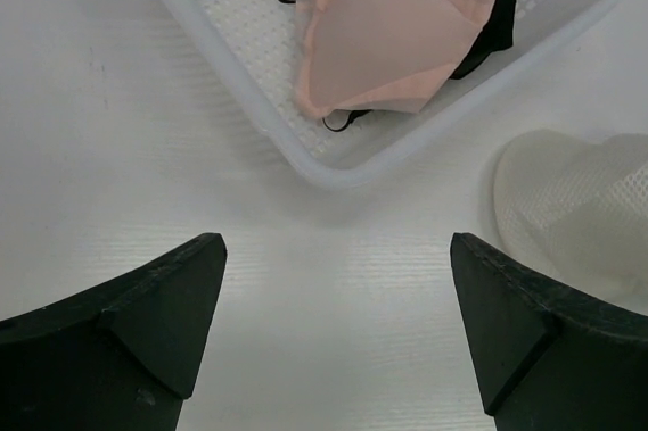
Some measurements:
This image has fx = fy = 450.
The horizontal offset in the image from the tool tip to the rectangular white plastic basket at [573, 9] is 0.204 meters to the right.
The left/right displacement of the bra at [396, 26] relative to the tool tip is 0.041 meters to the right.
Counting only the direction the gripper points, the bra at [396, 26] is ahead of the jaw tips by 0.246 meters.
